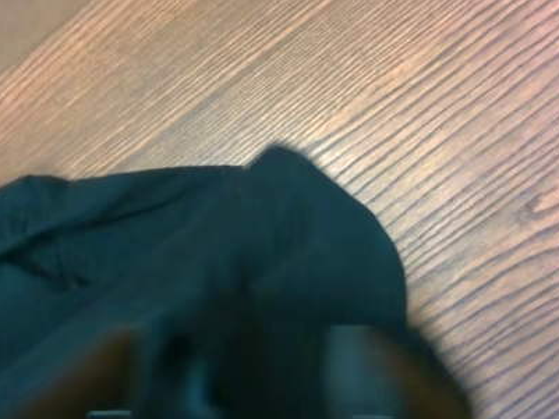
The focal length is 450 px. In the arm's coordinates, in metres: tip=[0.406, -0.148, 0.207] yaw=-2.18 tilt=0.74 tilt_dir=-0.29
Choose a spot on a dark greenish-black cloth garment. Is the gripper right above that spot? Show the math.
Dark greenish-black cloth garment: pixel (195, 252)
Spot straight below the gripper: (326, 319)
Offset right in the picture ≈ -0.089 m
Offset up in the picture ≈ 0.043 m
Picture right, in the arm's axes = (cos(yaw), sin(yaw)) = (cos(-2.18), sin(-2.18)) = (-0.572, -0.820)
Picture up, in the arm's axes = (-sin(yaw), cos(yaw)) = (0.820, -0.572)
Move = offset right · picture right + offset up · picture up = -0.089 · (-0.572, -0.820) + 0.043 · (0.820, -0.572) = (0.086, 0.048) m
Target = tip + move = (0.406, -0.148) + (0.086, 0.048) = (0.492, -0.100) m
Distance to move = √(0.086² + 0.048²) = 0.098 m
Lined up (within 0.02 m)? 0.098 ≥ 0.02, so no
